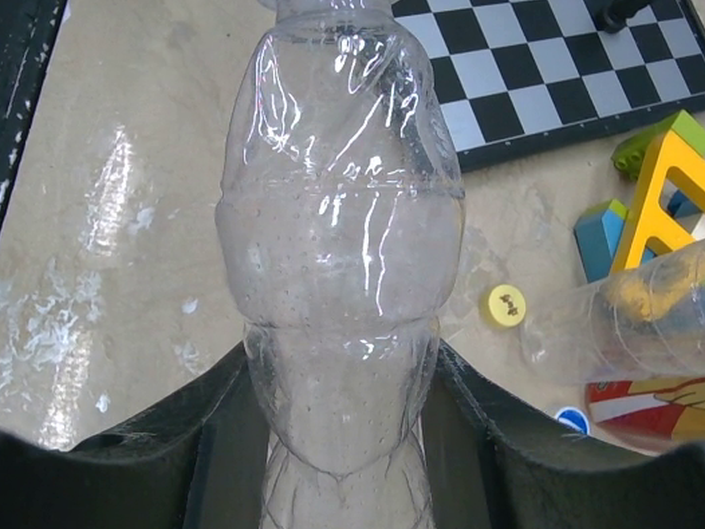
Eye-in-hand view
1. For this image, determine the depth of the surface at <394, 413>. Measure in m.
That's 0.099 m.
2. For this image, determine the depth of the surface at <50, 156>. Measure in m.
That's 0.308 m.
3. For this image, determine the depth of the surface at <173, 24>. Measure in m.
That's 0.352 m.
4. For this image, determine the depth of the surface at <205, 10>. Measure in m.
That's 0.361 m.
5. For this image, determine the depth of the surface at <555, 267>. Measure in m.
That's 0.387 m.
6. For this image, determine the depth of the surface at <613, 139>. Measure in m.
That's 0.432 m.
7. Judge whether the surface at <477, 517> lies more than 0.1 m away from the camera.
no
